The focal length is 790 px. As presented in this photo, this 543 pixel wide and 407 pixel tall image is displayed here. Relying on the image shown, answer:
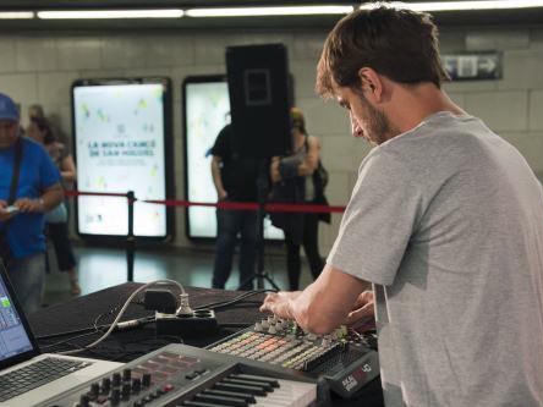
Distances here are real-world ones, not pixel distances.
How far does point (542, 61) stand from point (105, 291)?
5.58m

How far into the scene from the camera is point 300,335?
172 cm

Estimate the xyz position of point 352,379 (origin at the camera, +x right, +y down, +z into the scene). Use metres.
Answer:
(0.16, 0.34, 1.54)

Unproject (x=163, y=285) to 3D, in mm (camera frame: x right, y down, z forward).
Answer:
(-322, 244, 2331)

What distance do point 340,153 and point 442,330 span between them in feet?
20.8

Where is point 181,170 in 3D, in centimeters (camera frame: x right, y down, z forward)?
(-94, -34, 816)

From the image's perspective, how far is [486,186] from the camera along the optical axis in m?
1.24

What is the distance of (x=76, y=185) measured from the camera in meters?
8.42

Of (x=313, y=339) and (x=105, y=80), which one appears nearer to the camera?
(x=313, y=339)

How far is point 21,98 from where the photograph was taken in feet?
28.2

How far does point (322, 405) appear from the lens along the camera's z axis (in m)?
1.42

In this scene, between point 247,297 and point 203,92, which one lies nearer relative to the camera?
point 247,297

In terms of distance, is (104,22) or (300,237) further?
(104,22)

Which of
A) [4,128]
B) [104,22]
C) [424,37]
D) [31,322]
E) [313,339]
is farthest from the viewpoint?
[104,22]

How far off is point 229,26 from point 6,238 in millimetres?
4417

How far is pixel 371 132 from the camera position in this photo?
138 cm

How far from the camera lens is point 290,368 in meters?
1.47

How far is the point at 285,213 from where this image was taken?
5386 mm

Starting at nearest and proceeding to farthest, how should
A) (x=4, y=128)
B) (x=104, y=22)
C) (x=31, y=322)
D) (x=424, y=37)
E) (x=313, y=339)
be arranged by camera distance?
1. (x=424, y=37)
2. (x=313, y=339)
3. (x=31, y=322)
4. (x=4, y=128)
5. (x=104, y=22)

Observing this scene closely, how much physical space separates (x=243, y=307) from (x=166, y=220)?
5978 mm

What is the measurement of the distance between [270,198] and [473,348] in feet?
13.9

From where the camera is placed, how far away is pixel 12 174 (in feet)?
11.1

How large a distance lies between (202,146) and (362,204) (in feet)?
22.4
